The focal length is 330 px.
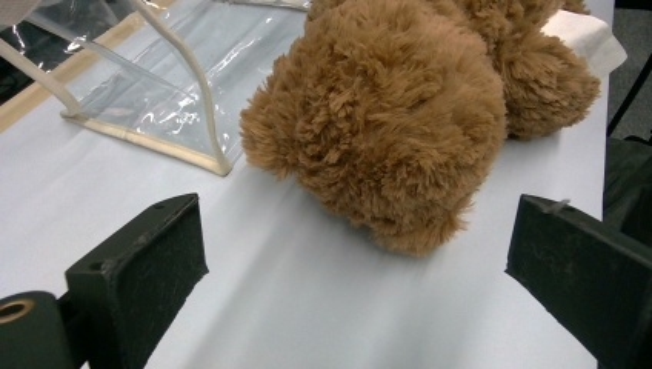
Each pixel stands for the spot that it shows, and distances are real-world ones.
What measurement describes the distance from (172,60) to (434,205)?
0.34m

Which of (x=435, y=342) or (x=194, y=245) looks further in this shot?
(x=435, y=342)

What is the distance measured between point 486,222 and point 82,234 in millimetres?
289

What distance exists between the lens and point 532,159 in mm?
241

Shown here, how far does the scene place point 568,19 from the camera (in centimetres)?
21.8

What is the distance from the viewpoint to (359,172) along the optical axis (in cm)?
15.2

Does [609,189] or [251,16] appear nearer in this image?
[609,189]

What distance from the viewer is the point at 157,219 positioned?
7.5cm

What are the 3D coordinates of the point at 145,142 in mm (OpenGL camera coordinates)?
(-158, 37, -291)

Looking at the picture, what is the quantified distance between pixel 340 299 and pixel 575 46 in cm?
22.2

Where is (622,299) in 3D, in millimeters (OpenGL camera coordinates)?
(59, -23, -66)

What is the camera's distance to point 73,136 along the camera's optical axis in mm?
315

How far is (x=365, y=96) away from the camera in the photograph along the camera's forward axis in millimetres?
141

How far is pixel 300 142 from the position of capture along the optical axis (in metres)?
0.17

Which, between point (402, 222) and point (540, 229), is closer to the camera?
point (540, 229)

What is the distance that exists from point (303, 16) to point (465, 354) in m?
0.37

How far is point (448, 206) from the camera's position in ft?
0.55
